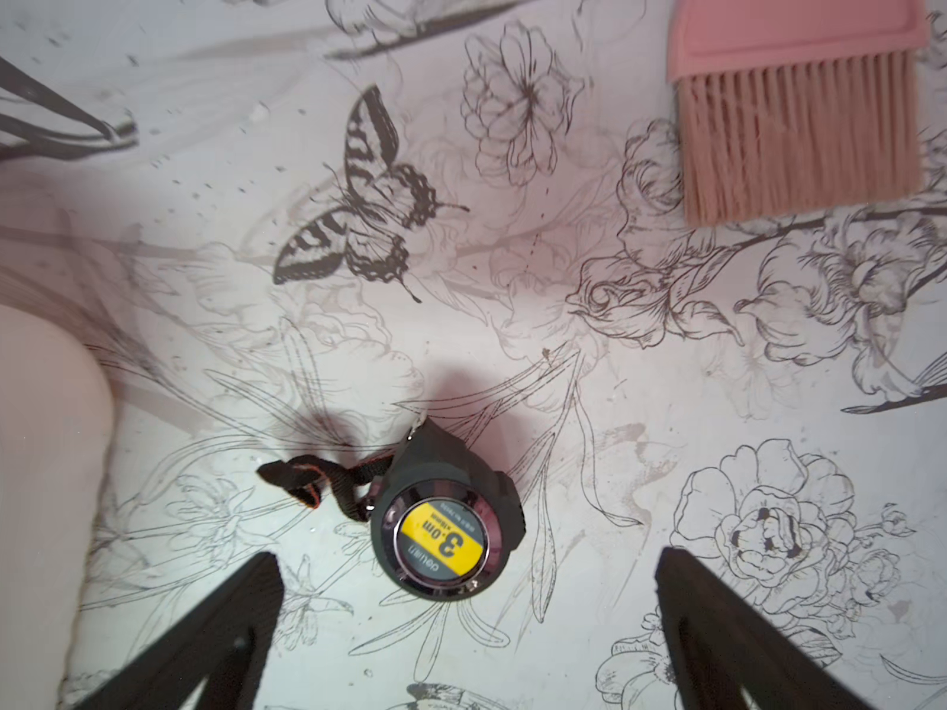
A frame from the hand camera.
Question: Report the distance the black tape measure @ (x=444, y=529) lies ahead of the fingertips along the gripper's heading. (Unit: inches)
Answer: Around 2.0 inches to go.

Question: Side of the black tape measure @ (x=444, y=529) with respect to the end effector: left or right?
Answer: Pretty sure it's left.

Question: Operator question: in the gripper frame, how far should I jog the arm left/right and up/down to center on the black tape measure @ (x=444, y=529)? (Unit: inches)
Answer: Move the gripper 0.5 inches to the left and 1.8 inches down.

